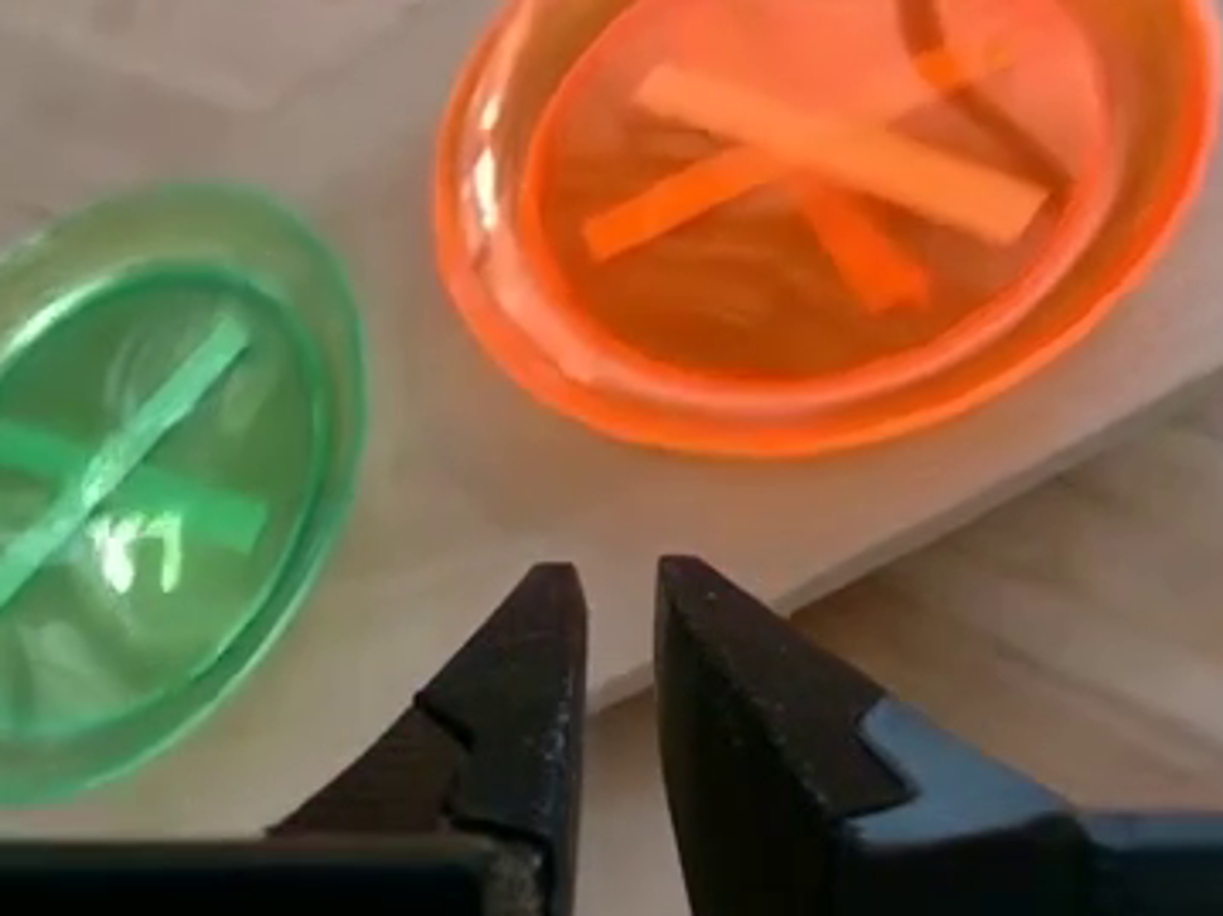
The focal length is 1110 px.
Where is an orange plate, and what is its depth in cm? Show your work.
Pixel: (836, 110)
Edges: (441, 143), (1211, 143)
Apparent size = 1211 - 441 = 770 px
Real size: about 15.8 cm
Distance = focal length * real size / apparent size = 1110 * 15.8 / 770 = 22.8 cm
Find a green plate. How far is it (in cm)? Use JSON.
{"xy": [93, 498], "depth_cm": 28.2}
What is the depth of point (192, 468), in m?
0.28
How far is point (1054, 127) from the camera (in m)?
0.22
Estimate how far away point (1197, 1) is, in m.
0.21
